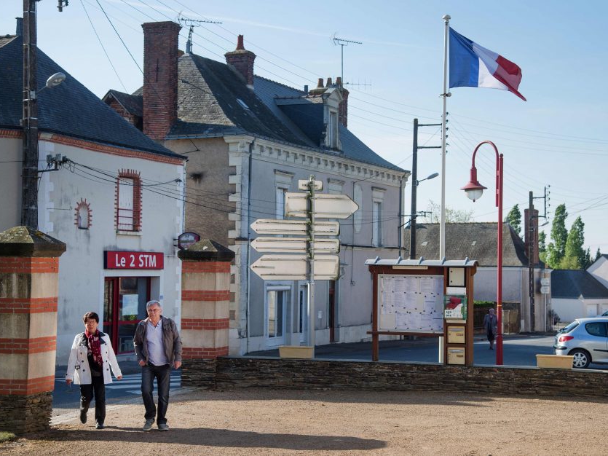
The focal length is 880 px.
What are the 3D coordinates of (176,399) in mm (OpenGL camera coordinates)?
(-2144, -2886, -14867)

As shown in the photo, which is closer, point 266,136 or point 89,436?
point 89,436

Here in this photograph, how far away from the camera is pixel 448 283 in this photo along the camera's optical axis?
15998 mm

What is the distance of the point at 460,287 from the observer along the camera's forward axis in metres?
15.9

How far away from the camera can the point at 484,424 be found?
12202 mm

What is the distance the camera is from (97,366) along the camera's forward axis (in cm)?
1212

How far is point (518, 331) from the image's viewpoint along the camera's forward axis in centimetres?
5591

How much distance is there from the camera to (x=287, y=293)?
111ft

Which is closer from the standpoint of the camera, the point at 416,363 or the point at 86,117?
the point at 416,363

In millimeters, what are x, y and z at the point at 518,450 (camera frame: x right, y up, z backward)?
(2496, -2593, -10272)

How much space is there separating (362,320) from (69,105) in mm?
18601

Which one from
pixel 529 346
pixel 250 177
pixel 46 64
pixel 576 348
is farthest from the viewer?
pixel 529 346

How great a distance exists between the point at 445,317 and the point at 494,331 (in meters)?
20.5

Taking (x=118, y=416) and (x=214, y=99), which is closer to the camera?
(x=118, y=416)

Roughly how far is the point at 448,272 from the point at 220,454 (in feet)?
23.3

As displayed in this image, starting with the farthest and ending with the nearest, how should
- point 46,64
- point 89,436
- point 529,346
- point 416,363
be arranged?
point 529,346
point 46,64
point 416,363
point 89,436

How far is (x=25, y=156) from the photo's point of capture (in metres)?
20.2

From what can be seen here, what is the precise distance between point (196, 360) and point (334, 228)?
356cm

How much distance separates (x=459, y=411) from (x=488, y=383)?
2.14 m

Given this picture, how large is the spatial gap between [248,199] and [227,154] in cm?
178

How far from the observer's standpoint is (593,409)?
45.6 ft

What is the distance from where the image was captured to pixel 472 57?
21300 mm

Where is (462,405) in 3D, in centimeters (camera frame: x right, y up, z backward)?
(255, -284, -1414)
